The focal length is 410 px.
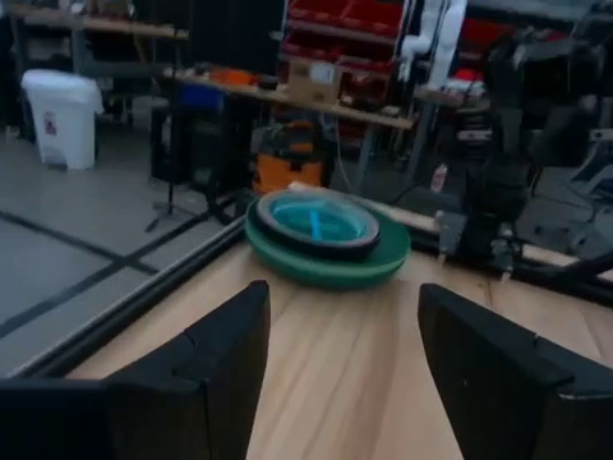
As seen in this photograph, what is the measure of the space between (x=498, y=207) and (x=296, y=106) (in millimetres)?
2450

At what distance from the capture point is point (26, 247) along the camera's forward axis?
2.217 meters

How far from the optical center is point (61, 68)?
140.67 inches

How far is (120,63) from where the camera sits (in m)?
3.698

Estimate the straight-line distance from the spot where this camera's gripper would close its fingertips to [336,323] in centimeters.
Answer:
40.1

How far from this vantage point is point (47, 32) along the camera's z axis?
3495 mm

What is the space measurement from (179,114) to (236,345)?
10.638ft

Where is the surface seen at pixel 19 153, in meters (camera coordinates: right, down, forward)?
(-2.322, -0.616, 3.378)

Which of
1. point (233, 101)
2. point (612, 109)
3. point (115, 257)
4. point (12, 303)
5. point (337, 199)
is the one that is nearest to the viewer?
point (612, 109)

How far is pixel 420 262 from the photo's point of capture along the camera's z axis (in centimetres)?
68.4

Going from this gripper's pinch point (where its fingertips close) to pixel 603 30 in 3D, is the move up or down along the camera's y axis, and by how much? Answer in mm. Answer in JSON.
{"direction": "up", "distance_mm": 220}

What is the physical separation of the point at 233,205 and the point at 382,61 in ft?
6.214

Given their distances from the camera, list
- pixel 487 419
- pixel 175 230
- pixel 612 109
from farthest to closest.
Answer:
pixel 175 230 > pixel 612 109 > pixel 487 419

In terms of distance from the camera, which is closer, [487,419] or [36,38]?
[487,419]

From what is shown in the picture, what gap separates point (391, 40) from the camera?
11.981 ft

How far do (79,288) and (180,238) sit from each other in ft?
2.239

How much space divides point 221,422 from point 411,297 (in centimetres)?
54.5

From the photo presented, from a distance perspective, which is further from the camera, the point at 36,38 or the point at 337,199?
the point at 36,38

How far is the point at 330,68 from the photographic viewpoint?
2737 millimetres

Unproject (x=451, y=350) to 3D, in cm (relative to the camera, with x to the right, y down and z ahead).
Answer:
(3.1, 2.6, 8.6)

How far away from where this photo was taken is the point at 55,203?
271.0cm

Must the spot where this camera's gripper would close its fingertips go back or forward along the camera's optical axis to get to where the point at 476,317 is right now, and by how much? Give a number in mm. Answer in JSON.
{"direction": "back", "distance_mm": 26}

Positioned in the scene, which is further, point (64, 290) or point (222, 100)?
point (222, 100)

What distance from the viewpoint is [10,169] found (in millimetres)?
3069

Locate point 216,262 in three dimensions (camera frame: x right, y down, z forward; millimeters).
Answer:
(-126, 46, 585)

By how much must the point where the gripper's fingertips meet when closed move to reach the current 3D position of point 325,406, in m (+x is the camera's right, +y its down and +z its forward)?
(0.005, 0.143, 0.269)

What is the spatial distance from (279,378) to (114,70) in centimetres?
393.1
